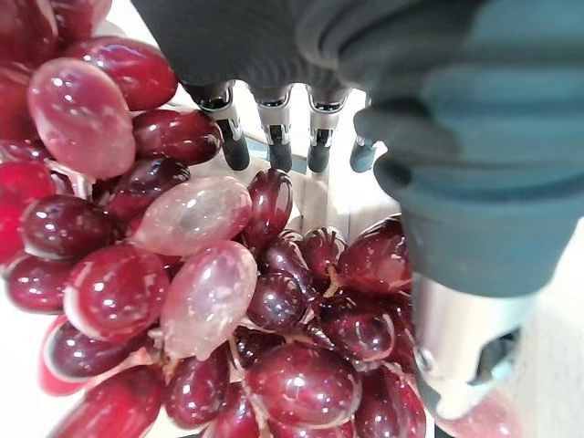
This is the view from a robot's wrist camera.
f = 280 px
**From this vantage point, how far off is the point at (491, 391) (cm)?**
9.3 cm

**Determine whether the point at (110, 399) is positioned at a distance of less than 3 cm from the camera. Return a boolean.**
false

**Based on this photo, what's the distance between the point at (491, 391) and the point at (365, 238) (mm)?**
65 mm

